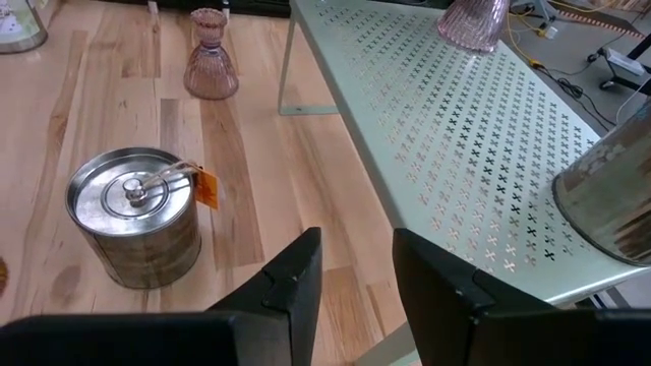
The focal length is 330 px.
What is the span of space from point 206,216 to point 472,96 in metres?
0.267

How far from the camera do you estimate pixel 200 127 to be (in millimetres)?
387

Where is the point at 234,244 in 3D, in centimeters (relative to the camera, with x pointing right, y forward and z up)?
(-9.1, 31.0, -5.8)

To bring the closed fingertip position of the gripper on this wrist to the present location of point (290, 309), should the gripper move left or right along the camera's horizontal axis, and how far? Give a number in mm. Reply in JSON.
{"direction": "left", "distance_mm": 18}

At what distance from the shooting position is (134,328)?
34 mm

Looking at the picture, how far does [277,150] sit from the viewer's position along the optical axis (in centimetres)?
39.5

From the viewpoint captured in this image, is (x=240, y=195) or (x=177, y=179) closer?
(x=177, y=179)

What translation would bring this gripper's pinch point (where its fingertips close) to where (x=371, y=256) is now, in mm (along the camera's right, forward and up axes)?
(31, 229, -57)

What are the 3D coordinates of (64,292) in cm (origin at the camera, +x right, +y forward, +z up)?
(-20.6, 25.2, -8.4)

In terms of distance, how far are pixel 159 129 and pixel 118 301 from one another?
19.3 cm

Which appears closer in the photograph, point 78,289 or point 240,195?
point 78,289

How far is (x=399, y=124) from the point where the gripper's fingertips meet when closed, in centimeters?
14.0

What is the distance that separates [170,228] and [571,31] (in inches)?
194.35

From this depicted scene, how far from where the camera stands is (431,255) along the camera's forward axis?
0.083m

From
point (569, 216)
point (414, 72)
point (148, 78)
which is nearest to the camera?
point (569, 216)

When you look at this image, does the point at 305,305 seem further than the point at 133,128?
No

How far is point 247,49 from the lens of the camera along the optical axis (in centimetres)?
50.6

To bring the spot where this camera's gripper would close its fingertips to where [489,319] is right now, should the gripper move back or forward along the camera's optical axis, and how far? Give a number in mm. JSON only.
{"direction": "back", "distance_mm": 55}

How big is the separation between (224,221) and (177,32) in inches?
13.21

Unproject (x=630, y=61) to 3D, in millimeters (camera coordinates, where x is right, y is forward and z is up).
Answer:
(2967, 3241, 1210)

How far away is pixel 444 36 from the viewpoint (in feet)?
1.090

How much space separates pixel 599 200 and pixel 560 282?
0.058 meters

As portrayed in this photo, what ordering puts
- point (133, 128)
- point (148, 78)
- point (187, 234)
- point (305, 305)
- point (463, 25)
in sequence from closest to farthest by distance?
point (305, 305) < point (187, 234) < point (463, 25) < point (133, 128) < point (148, 78)

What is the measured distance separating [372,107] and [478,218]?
0.335ft

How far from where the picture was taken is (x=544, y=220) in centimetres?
20.6

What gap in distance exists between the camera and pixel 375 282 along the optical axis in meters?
0.322

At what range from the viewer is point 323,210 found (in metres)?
0.358
